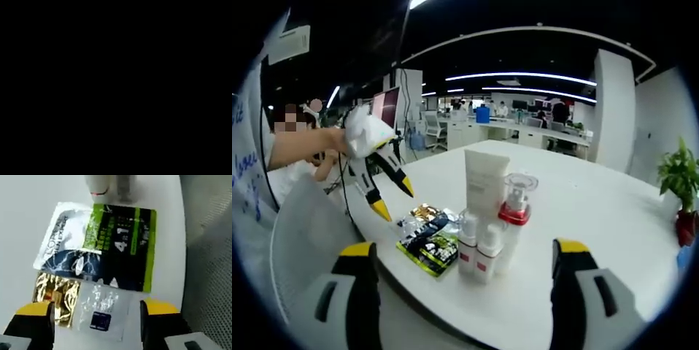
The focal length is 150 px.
Q1. How much distance separates the camera from point (141,182), in metres? Just the number.
A1. 0.236

Q2. How far is point (6,276) from point (60,216), in metres? Just the number.
A2. 0.131

Q3. From point (141,182), how far is point (1,200), in metres? Just the number.
A3. 0.300

Q4. is point (60,216) closer than 0.09 m to the camera
A4. No

Q5. Judge whether point (74,253) lies more than 0.1 m away from the camera.
A5. Yes

Q6. Are the camera and point (70,276) separated by more than 0.1 m?
A6. Yes

Q7. Can you tell how far point (1,200) is from the camera, in metres? Just the number.
A7. 0.245

Q8. How far are point (74,253) and point (70,276) from each other, in metres? Just the number.
A8. 0.032

